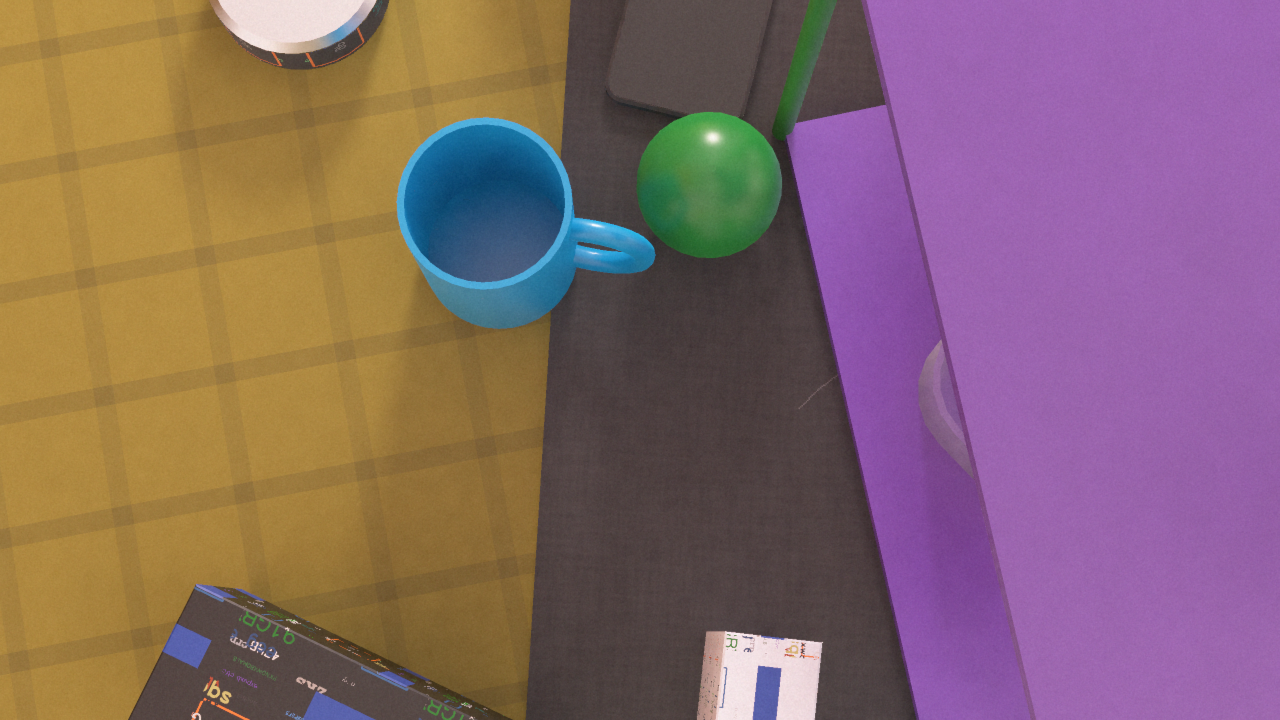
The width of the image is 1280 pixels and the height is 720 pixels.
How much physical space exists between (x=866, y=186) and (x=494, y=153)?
0.179 metres

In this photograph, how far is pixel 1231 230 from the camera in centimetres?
65.0

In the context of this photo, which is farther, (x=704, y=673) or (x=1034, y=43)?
(x=704, y=673)

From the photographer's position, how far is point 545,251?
3.037 ft

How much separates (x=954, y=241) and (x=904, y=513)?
0.918 ft

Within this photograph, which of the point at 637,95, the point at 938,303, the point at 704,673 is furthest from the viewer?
the point at 637,95

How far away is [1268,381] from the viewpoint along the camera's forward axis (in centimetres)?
64.3

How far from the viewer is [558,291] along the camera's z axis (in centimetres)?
90.2

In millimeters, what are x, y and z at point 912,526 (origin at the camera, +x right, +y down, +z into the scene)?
(125, 77, 904)

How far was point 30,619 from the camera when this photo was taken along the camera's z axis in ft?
2.974

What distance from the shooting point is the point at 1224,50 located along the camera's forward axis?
0.658m

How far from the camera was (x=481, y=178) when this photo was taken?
922mm

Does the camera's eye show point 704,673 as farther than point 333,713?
Yes

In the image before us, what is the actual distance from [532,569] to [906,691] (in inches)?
7.13

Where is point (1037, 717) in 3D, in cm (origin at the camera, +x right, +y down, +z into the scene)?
(12.7, 11.4, 62.7)

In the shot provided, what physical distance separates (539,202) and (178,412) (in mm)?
196

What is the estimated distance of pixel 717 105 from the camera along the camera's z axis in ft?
3.057
